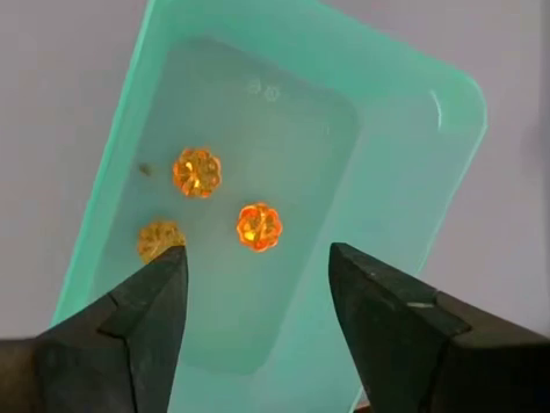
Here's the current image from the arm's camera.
sideways move needed to align with the teal container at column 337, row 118? No need to be exact.
=> right by 49 mm
Give the along-axis distance from the fingertip plane to the teal container. No need to be exact.
=> 101 mm
Find the gripper-frame vertical offset from the pointing axis to the teal container. No need to be exact.
=> up by 29 mm
